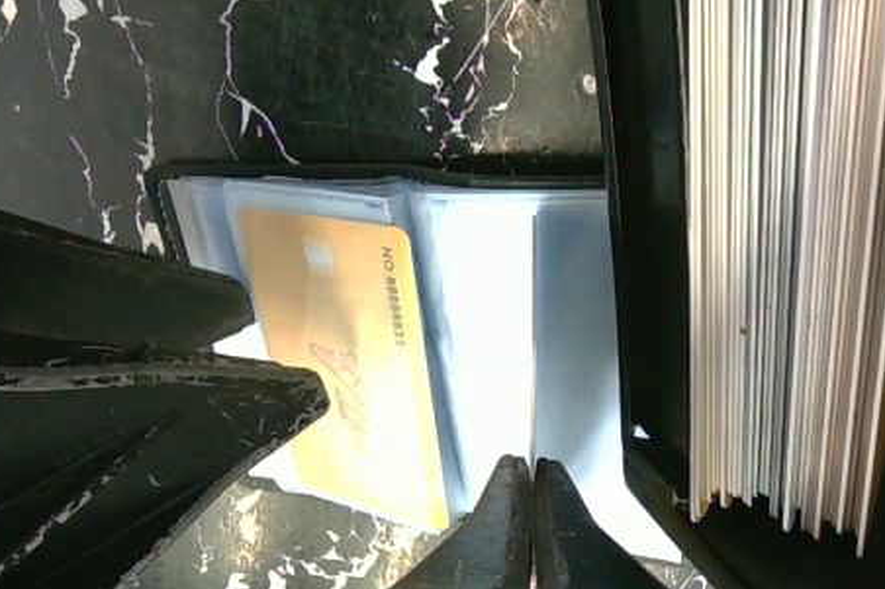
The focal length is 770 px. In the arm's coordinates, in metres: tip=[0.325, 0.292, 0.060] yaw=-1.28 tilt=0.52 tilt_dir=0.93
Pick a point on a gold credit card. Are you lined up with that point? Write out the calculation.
Gold credit card: pixel (329, 278)
Going straight down, the gripper lands at: (586, 399)
Offset right in the image ≈ -0.063 m
Offset up in the image ≈ 0.024 m
Image right, in the arm's axes = (cos(yaw), sin(yaw)) = (cos(-1.28), sin(-1.28)) = (0.287, -0.958)
Image up, in the arm's axes = (-sin(yaw), cos(yaw)) = (0.958, 0.287)
Move = offset right * image right + offset up * image up = -0.063 * (0.287, -0.958) + 0.024 * (0.958, 0.287) = (0.005, 0.067) m
Target = tip + move = (0.325, 0.292) + (0.005, 0.067) = (0.330, 0.359) m
Distance to move = sqrt(0.005^2 + 0.067^2) = 0.067 m
Lined up (within 0.02 m)? 0.067 >= 0.02, so no
